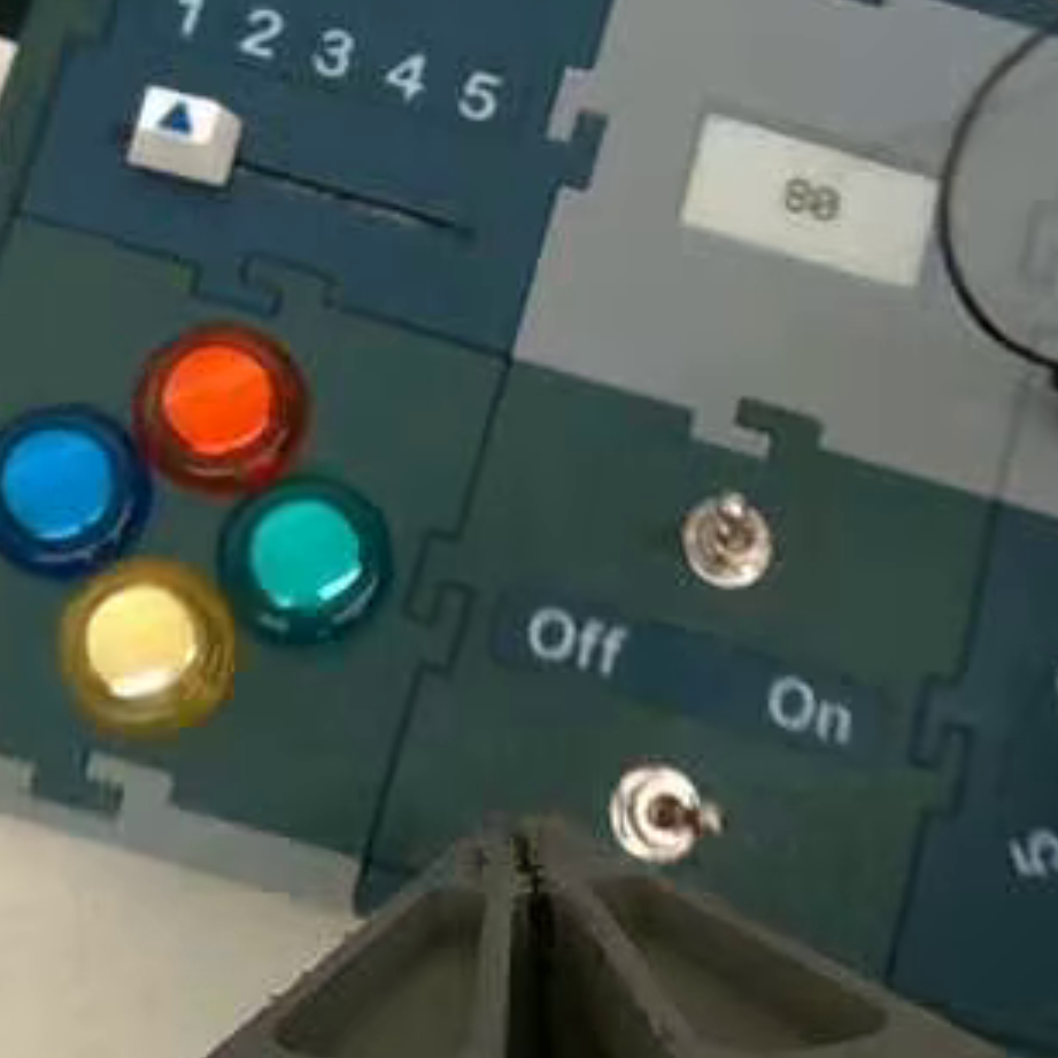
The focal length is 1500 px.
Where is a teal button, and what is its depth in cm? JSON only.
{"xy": [308, 563], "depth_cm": 27.3}
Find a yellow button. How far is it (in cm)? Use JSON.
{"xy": [143, 642], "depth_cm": 27.0}
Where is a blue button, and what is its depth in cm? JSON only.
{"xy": [63, 484], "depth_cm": 27.3}
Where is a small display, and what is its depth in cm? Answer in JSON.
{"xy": [811, 194], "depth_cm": 29.9}
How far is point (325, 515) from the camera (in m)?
0.275
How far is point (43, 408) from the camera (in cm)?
28.1
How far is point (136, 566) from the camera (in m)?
0.277
